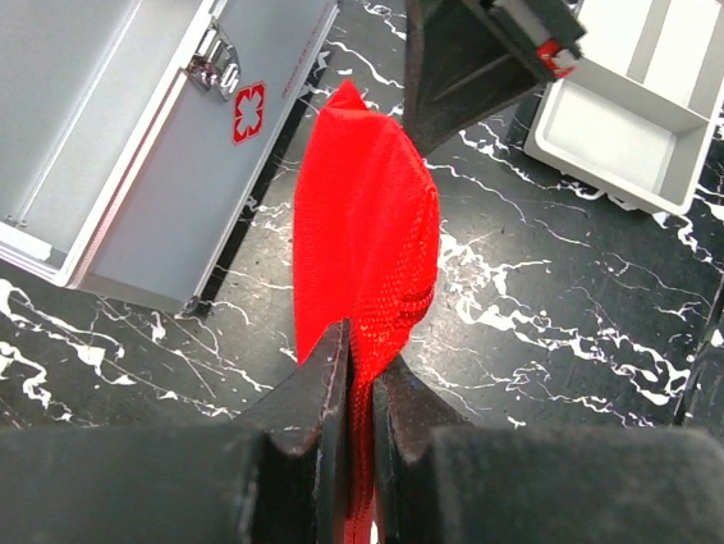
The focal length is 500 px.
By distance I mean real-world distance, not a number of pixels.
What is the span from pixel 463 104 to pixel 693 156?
0.281 meters

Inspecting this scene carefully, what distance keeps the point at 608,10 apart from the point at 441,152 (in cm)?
20.8

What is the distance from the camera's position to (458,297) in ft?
1.319

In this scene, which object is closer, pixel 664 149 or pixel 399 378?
pixel 399 378

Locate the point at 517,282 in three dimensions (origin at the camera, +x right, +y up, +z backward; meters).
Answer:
(0.128, -0.008, -0.410)

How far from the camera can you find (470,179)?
0.412 meters

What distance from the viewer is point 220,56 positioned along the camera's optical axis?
23.8 cm

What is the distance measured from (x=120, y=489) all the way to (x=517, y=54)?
0.225 meters

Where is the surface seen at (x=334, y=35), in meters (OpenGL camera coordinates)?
(-0.022, 0.191, -0.405)

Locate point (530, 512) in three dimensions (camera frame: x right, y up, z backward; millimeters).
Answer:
(10, -15, -30)

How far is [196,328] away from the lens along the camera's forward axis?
0.371 m

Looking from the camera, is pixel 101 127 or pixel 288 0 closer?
pixel 288 0

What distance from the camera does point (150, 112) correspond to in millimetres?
222

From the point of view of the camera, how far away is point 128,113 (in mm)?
368

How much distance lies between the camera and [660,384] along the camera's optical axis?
1.386ft

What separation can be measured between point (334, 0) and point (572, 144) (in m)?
0.228

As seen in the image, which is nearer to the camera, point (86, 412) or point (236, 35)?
point (236, 35)

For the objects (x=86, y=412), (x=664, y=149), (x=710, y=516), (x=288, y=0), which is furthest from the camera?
(x=664, y=149)

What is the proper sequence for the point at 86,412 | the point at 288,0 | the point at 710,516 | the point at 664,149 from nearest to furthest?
the point at 710,516 → the point at 288,0 → the point at 86,412 → the point at 664,149

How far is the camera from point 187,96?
0.237 m

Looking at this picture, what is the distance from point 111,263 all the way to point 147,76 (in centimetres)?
20.1

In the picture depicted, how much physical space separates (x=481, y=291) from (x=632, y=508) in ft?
1.259

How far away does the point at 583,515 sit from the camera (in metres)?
0.030
